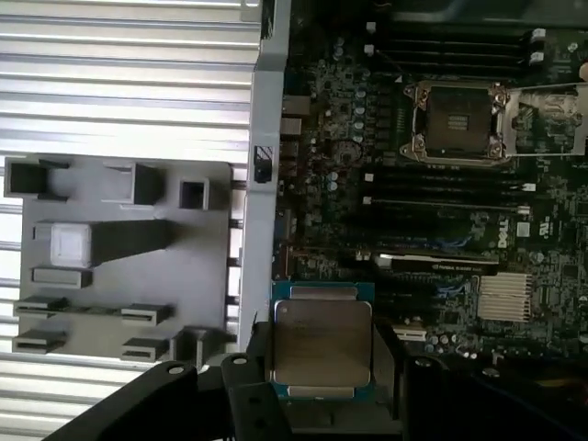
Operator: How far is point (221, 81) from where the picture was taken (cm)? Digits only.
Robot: 36.7
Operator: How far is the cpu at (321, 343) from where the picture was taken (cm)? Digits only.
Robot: 15.8
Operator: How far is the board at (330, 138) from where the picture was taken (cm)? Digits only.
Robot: 33.9
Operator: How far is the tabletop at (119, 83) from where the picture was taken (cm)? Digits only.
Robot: 37.2
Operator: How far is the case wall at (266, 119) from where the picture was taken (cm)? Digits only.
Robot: 19.3
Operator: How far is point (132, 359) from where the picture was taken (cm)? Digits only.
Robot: 35.3
